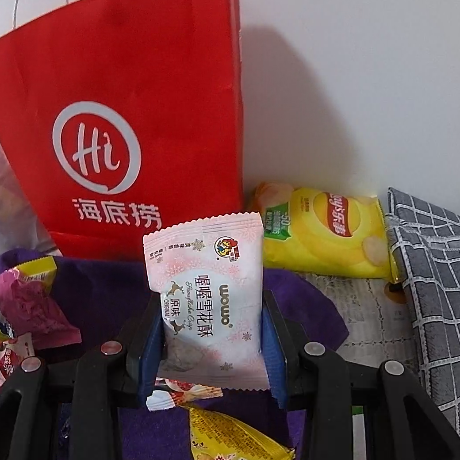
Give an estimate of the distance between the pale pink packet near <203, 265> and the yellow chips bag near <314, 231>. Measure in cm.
19.6 cm.
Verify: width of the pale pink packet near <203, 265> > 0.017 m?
Yes.
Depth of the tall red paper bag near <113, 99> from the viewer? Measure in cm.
16.0 cm.
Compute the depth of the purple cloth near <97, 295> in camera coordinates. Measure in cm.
27.1 cm.
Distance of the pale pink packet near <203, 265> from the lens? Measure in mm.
107 mm.
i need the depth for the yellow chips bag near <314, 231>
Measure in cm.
27.0 cm.
